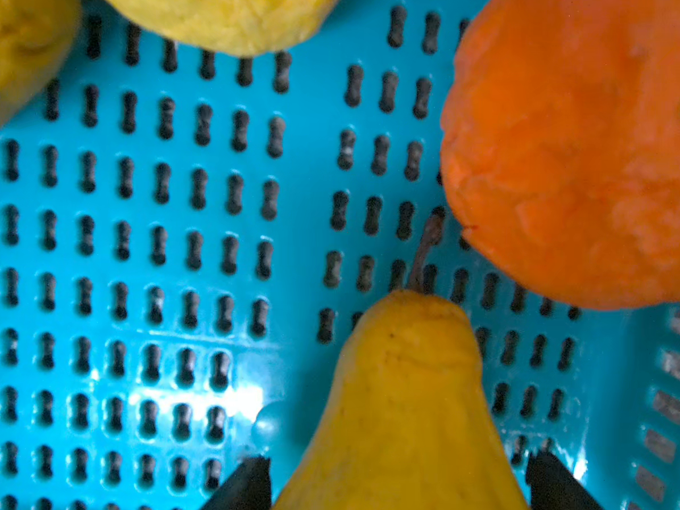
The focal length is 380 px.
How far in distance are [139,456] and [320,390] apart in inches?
2.12

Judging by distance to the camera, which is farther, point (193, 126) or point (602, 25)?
point (193, 126)

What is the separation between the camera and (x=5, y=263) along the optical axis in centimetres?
11.3

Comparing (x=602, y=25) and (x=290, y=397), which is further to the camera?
(x=290, y=397)

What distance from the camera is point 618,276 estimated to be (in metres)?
0.055

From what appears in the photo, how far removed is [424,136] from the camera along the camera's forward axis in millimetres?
99

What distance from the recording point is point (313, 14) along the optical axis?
0.074 metres

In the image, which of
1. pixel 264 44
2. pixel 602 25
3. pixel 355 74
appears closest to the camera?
pixel 602 25

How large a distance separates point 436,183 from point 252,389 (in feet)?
0.245

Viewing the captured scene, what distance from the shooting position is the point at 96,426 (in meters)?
0.118

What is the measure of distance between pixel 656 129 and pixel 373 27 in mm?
72

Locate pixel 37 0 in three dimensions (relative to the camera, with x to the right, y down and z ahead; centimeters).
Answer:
(-5.2, -4.2, 7.7)

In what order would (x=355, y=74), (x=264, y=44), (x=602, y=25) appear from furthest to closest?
1. (x=355, y=74)
2. (x=264, y=44)
3. (x=602, y=25)

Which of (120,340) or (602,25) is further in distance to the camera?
(120,340)

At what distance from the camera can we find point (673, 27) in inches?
1.71

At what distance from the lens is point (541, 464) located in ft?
0.264

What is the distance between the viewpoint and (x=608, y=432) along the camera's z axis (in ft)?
0.337

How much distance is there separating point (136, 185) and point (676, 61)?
0.114m

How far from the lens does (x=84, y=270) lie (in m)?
0.111

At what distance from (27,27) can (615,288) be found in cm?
11.1

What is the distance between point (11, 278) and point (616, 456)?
6.88 inches

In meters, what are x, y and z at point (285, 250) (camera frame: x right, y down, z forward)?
(-0.013, -0.001, 0.106)

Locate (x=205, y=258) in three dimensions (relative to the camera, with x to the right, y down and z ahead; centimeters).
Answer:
(-3.4, 0.1, 10.8)
